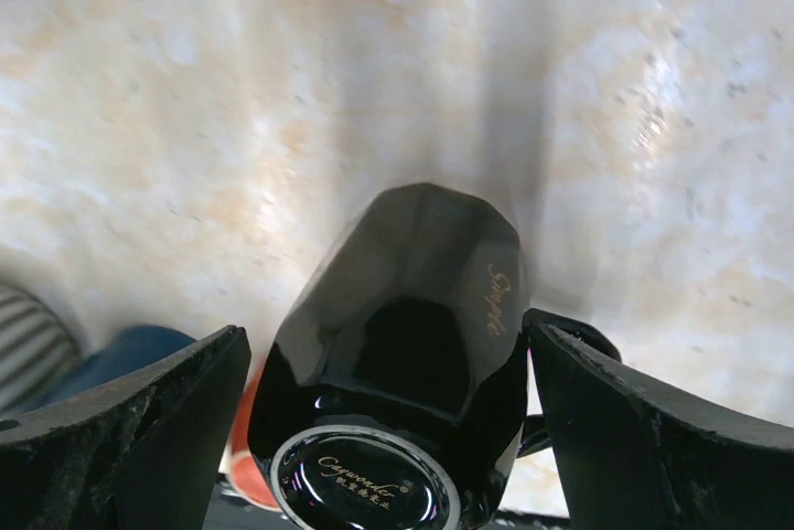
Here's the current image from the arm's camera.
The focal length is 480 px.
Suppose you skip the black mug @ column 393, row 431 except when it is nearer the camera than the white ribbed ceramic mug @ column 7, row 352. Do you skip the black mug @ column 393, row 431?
No

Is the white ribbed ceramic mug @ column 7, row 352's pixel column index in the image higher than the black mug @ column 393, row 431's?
No

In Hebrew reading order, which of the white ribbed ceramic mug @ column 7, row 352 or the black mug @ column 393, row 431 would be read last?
The white ribbed ceramic mug

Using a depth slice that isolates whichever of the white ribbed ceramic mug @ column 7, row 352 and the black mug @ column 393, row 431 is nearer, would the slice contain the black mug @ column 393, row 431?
Yes

